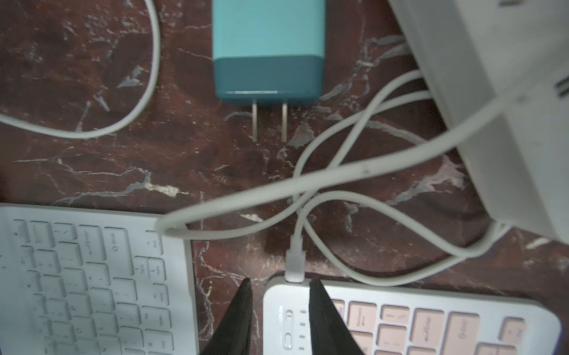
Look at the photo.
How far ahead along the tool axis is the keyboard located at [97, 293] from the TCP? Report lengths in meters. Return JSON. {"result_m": 0.018}
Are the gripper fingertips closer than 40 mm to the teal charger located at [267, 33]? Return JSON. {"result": false}
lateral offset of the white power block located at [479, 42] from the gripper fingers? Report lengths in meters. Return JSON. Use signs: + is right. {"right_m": 0.061}
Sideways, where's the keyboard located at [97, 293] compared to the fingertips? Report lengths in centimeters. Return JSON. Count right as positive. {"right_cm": -11.6}
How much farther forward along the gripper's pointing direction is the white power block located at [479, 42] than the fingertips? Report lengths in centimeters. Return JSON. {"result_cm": 1.0}
